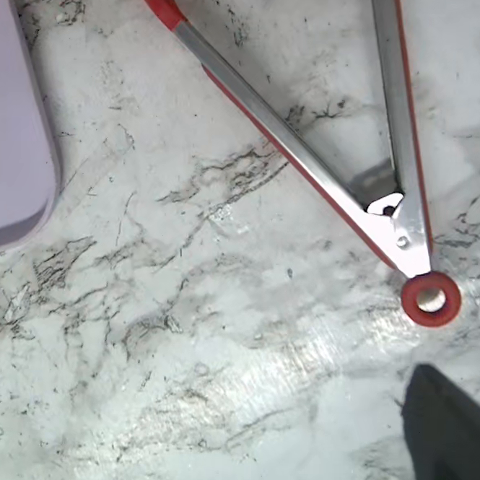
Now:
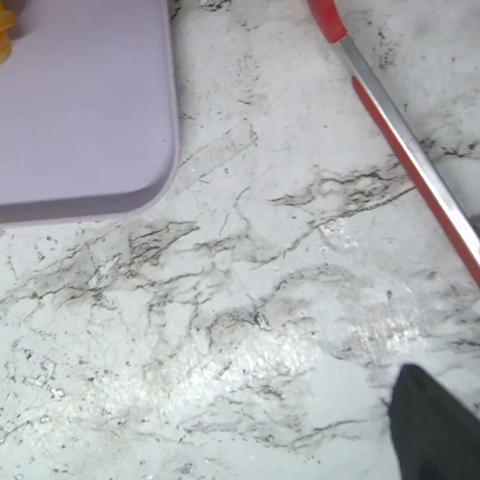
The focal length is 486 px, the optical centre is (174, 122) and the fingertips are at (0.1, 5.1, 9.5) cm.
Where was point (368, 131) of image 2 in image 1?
[235, 112]
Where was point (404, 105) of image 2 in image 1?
[266, 78]
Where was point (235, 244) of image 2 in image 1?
[133, 251]
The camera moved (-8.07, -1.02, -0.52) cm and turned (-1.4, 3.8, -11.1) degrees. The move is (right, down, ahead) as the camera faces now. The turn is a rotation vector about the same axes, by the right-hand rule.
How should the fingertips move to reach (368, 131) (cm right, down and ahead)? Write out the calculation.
Same point in image 1: (235, 112)
Lens distortion: small
With the camera's turn undone = (235, 112) rotated by (1.4, -3.8, 11.1) degrees = (205, 109)
Parallax in x = 205 - 368 = -163 px
Pixels from centre = 205 - 174 = 31 px
Depth = (focal length * move right - pixels from centre * move ahead) / parallax = (486 * (-8.07) - 31 * (-0.52)) / (-163) = (-3922.02 - (-16.12)) / (-163) = -3905.9 / (-163) = 24.0 cm
Right of the camera = (x - centre x) * depth / focal length = (368 - 174) * 24.0 / 486 = 9.6 cm
Down from the camera = (y - centre y) * depth / focal length = (131 - 122) * 24.0 / 486 = 0.4 cm
From the fingertips = (right, down, depth) - fingertips = (9.6, 0.4, 24.0) - (0.1, 5.1, 9.5) = (9.5, -4.7, 14.5) cm
Between the fingers? no
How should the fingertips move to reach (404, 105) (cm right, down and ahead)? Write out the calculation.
Same point in image 1: (266, 78)
Lens distortion: small
With the camera's turn undone = (266, 78) rotated by (1.4, -3.8, 11.1) degrees = (241, 82)
Parallax in x = 241 - 404 = -163 px
Pixels from centre = 241 - 174 = 67 px
Depth = (focal length * move right - pixels from centre * move ahead) / parallax = (486 * (-8.07) - 67 * (-0.52)) / (-163) = (-3922.02 - (-34.84)) / (-163) = -3887.18 / (-163) = 23.8 cm
Right of the camera = (x - centre x) * depth / focal length = (404 - 174) * 23.8 / 486 = 11.3 cm
Down from the camera = (y - centre y) * depth / focal length = (105 - 122) * 23.8 / 486 = -0.8 cm
From the fingertips = (right, down, depth) - fingertips = (11.3, -0.8, 23.8) - (0.1, 5.1, 9.5) = (11.2, -5.9, 14.3) cm
Between the fingers? no
